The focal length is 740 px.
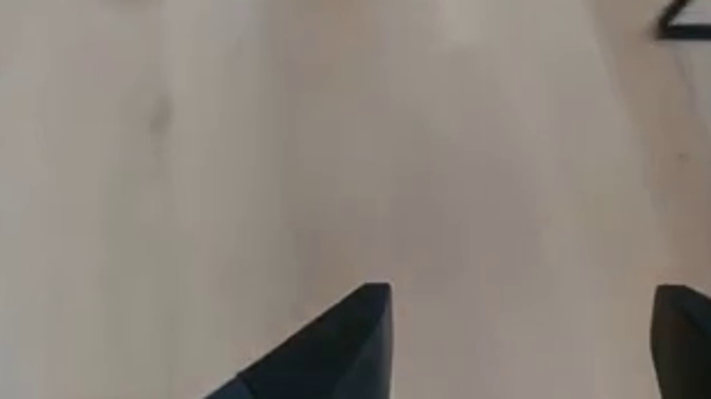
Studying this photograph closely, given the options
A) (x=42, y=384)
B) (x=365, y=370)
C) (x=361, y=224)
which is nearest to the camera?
(x=365, y=370)

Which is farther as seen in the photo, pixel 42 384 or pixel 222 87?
pixel 222 87

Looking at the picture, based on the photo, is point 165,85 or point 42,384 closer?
point 42,384

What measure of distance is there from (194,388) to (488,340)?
0.124 metres

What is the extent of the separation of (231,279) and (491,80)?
0.559 ft

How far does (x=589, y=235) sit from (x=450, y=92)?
0.102 meters

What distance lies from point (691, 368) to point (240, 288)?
0.808ft

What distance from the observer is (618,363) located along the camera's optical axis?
0.327 meters

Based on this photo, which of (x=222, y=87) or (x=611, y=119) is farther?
(x=611, y=119)

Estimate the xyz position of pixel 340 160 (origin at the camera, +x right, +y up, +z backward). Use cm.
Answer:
(-0.6, 1.8, -35.1)

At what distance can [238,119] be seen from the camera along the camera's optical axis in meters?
0.352

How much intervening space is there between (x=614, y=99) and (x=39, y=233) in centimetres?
29.0

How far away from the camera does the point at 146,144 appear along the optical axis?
33.9 centimetres

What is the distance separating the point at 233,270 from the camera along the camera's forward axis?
32.0 centimetres

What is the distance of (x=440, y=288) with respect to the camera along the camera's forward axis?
33.0cm

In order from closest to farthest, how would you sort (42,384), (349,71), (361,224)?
(42,384) < (361,224) < (349,71)

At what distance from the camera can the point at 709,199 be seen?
375 millimetres

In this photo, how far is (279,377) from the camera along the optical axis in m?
0.077

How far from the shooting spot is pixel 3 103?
13.24 inches

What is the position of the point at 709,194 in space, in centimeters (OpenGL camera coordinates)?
(19.1, 0.3, -37.7)

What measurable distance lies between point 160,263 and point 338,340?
0.243m

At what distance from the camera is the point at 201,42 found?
1.202 feet

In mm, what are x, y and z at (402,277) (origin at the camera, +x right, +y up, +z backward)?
(22, -35, -330)
